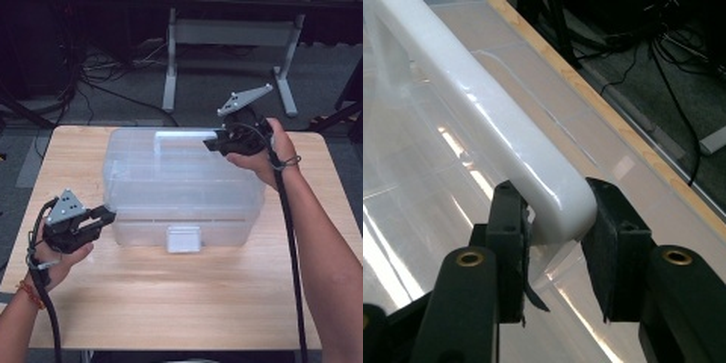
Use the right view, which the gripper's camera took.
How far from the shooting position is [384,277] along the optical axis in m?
0.20

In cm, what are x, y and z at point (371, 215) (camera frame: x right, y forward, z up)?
(-11.8, 21.6, -2.3)

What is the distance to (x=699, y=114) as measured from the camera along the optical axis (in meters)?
1.47

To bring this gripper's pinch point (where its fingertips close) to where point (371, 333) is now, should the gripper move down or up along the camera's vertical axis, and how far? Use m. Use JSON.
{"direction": "down", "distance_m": 0.018}

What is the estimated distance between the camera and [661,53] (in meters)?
1.64

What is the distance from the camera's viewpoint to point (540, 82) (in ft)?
1.08

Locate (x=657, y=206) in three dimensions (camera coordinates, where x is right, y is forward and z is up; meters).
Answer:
(0.094, 0.282, -0.021)

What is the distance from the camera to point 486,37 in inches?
13.78

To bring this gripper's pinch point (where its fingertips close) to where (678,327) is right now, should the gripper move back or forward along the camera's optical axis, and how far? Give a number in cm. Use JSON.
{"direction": "back", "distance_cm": 5.5}

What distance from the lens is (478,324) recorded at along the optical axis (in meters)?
0.05

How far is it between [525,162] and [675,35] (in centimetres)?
192.3

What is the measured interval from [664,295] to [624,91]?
148.8 centimetres

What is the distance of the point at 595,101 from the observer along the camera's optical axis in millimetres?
328

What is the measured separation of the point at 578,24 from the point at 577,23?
0.01 meters

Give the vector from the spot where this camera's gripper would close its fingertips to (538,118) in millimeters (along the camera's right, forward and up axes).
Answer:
(-8, 192, 65)

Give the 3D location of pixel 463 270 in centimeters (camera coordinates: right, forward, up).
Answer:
(-1.6, 6.6, -1.8)

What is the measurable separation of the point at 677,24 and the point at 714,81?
0.39 m

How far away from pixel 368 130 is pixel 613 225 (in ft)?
0.77

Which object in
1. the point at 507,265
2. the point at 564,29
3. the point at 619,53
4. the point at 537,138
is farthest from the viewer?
the point at 619,53

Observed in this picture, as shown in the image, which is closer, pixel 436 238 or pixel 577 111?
pixel 436 238

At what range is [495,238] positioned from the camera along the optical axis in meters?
0.07

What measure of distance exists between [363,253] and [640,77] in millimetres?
1521

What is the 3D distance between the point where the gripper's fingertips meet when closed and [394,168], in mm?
170

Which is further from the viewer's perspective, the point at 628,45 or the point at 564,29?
the point at 628,45

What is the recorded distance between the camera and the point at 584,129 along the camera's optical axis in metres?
0.31

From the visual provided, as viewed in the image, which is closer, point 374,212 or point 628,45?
point 374,212

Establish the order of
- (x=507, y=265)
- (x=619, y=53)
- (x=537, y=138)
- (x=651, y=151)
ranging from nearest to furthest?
(x=507, y=265) → (x=537, y=138) → (x=651, y=151) → (x=619, y=53)
